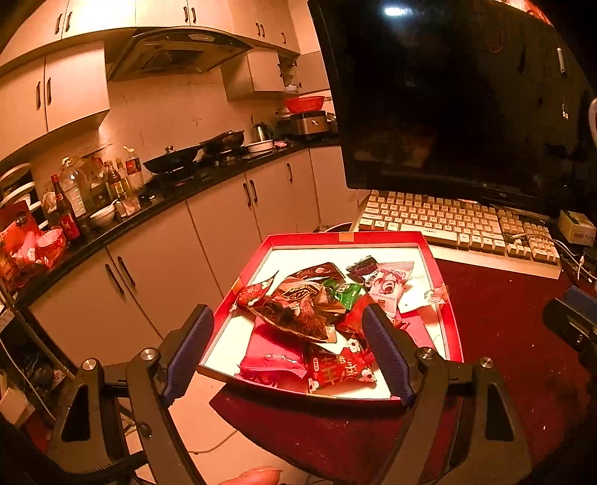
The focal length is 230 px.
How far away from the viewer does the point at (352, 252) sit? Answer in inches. 13.9 inches
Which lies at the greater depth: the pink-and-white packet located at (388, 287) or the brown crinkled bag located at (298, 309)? the pink-and-white packet
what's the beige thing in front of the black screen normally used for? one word typing
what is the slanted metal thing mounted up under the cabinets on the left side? a range hood
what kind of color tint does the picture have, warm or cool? warm, reddish-orange tint
